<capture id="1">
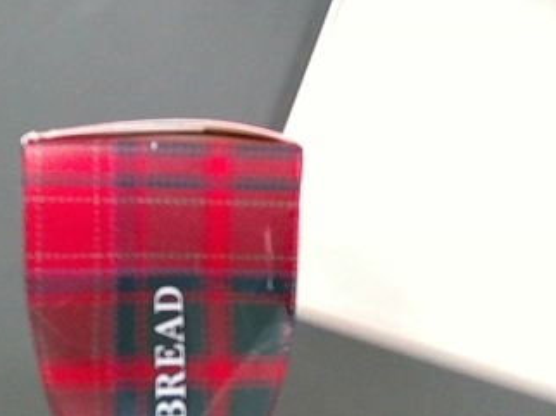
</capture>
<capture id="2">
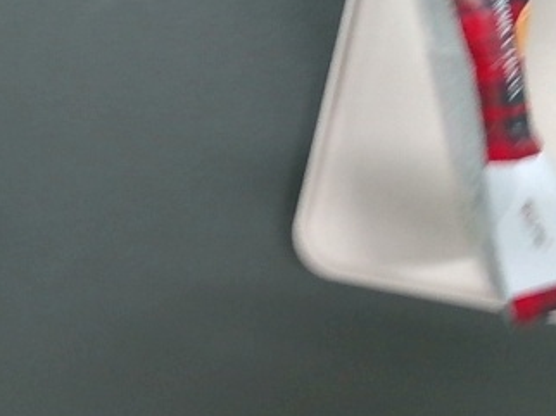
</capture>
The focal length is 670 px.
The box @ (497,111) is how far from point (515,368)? 23.2 centimeters
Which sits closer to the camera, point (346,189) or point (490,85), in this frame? Point (490,85)
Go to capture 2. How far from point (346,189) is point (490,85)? 13.7 centimeters
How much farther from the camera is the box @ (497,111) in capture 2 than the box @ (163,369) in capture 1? 23.9 centimeters
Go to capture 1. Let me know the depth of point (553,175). 47.1 centimeters
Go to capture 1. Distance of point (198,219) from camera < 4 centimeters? No
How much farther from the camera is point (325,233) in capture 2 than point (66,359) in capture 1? 36.5 centimeters
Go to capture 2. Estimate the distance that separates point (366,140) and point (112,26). 17.0 centimeters
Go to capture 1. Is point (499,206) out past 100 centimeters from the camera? No
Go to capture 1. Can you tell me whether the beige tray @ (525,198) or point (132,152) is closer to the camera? Point (132,152)
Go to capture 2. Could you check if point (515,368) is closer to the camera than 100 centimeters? Yes
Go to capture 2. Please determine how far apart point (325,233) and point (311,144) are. 6.0 centimeters
